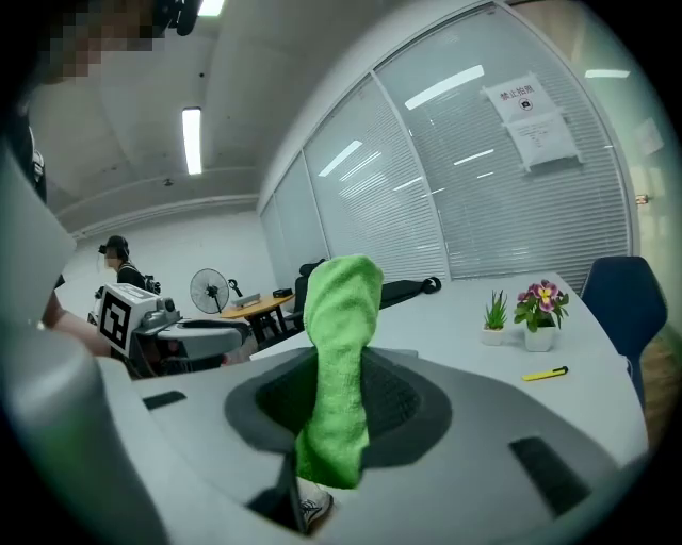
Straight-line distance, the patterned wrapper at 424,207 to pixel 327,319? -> I'd need a view that shows the patterned wrapper, and this one doesn't.
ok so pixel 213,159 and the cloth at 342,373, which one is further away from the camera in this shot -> Pixel 213,159.
